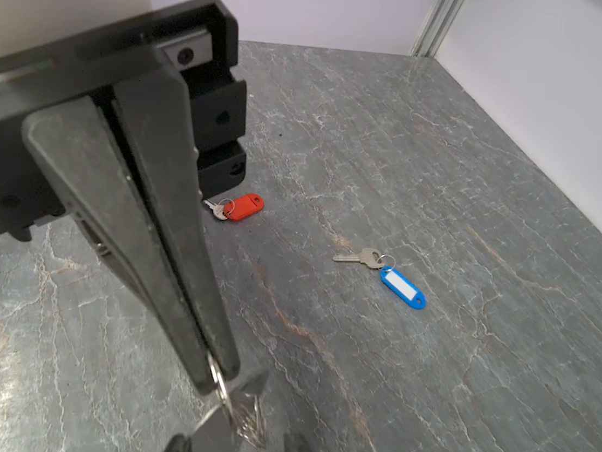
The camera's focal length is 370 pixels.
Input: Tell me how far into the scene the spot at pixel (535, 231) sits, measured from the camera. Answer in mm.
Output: 497 millimetres.
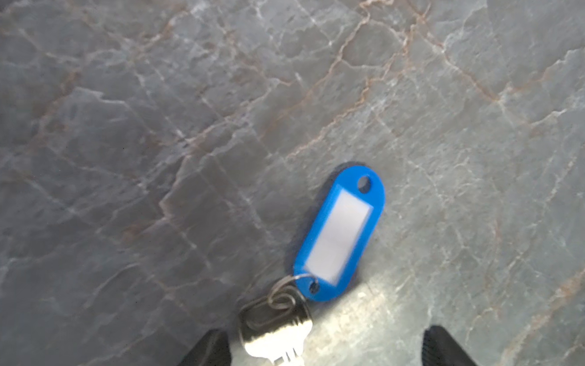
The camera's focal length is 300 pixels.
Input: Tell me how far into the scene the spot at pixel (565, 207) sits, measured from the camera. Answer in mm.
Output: 137 millimetres.
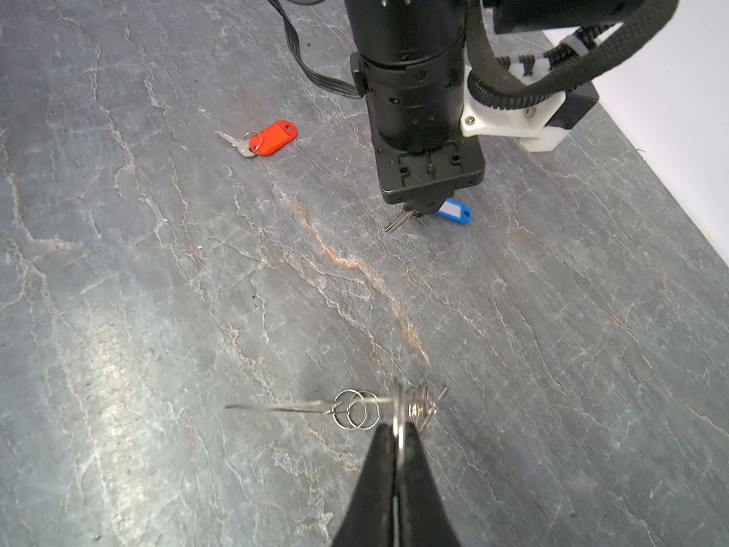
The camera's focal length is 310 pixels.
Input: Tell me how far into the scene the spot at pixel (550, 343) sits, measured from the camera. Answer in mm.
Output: 267 millimetres.
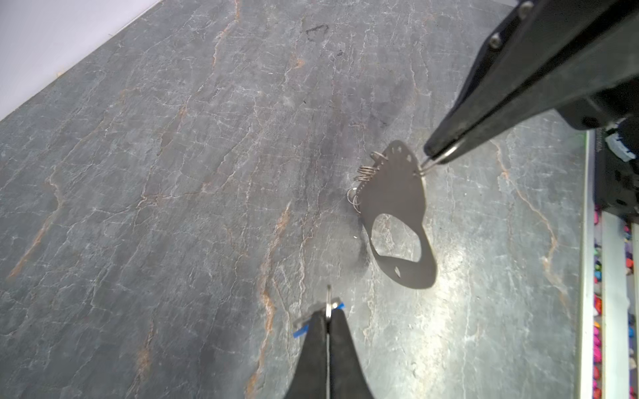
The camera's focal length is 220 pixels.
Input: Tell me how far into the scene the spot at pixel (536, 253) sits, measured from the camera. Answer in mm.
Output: 236 millimetres.
